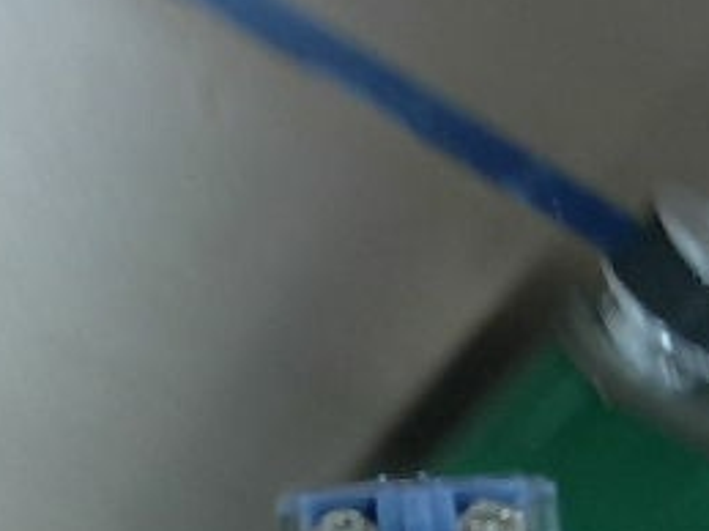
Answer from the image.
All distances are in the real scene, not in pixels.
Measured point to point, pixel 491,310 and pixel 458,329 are 0.3 inches apart.
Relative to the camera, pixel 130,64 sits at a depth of 9.6 inches.
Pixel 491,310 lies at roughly 10.7 inches from the camera.
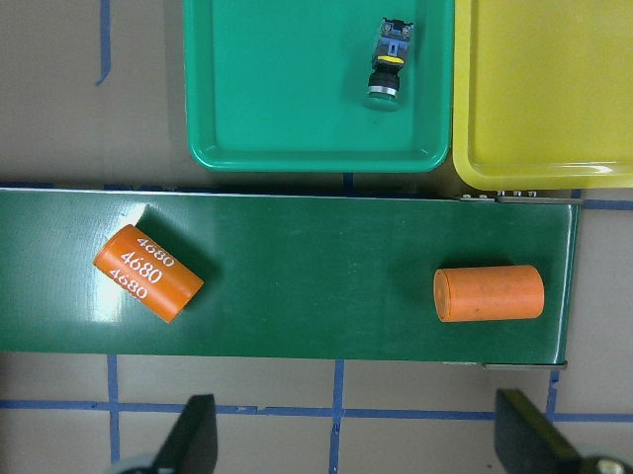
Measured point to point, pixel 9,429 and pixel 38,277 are 8.7 inches apart.
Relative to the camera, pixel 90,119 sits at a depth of 18.1 inches.
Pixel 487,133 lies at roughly 18.2 inches from the camera.
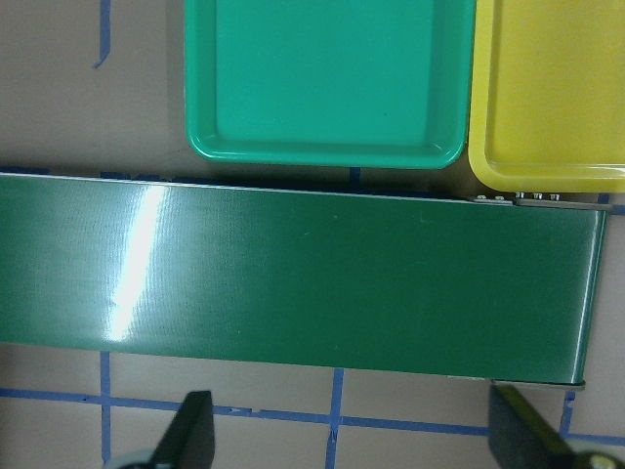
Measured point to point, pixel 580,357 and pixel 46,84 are 21.5 inches apart.
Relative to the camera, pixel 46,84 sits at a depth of 17.1 inches.
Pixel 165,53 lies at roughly 16.7 inches from the camera.
